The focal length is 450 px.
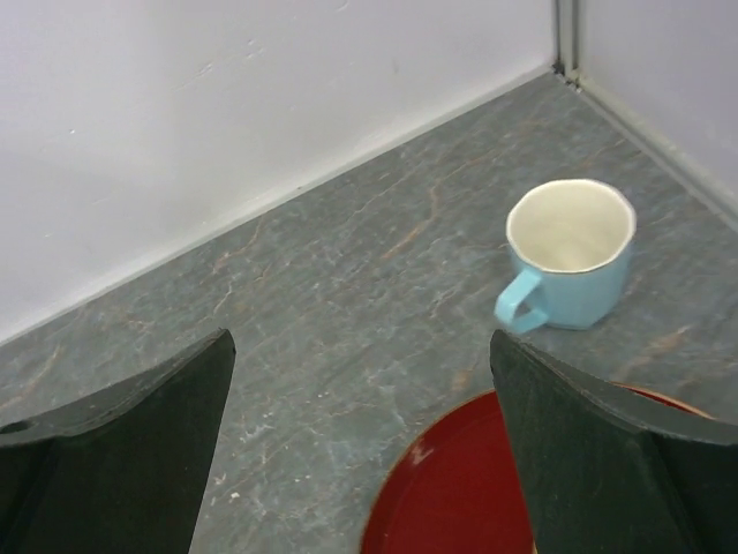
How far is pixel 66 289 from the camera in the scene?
0.670 metres

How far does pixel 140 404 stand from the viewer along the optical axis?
0.089 metres

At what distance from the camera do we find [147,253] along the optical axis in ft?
2.156

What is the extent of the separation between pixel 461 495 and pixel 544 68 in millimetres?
540

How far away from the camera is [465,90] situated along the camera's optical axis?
603mm

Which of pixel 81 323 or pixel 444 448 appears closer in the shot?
pixel 444 448

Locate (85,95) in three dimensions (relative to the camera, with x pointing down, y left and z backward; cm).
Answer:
(-20.1, 30.9, -49.0)

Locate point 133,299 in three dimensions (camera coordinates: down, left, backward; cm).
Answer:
(3.0, 32.4, -62.1)

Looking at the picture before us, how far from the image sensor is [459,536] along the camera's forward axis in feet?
1.077

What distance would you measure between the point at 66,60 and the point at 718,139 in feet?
2.130

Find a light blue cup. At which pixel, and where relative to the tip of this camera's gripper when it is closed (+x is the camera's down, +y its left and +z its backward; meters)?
[573,254], offset (-0.039, -0.161, -0.196)

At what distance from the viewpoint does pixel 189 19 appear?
1.516 ft

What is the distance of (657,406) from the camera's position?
84 mm

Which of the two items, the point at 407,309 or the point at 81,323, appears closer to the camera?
the point at 407,309

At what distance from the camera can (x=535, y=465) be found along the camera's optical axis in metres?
0.111

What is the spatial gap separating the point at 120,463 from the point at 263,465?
0.368 m
